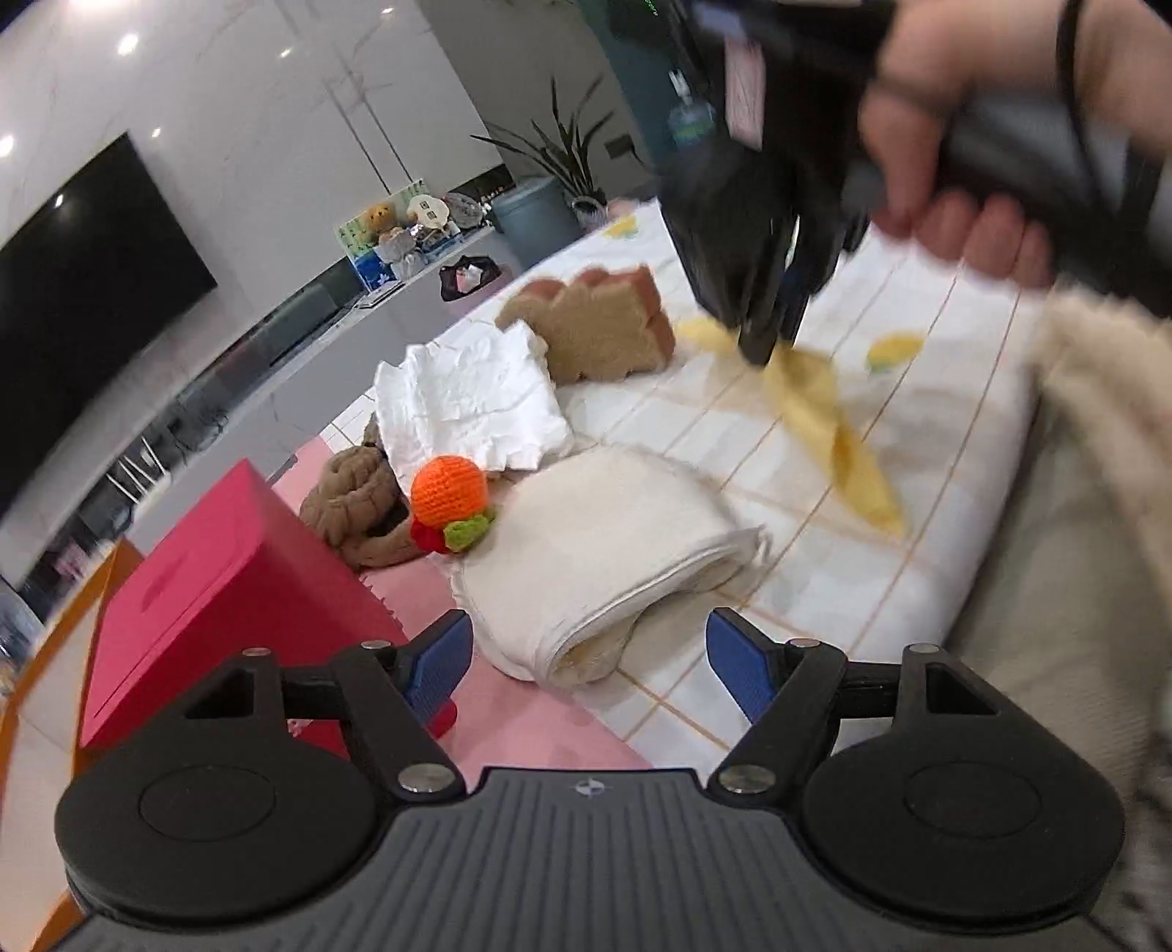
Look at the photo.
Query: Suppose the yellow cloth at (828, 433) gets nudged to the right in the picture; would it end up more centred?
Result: no
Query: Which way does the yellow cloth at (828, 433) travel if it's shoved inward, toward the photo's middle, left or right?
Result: left
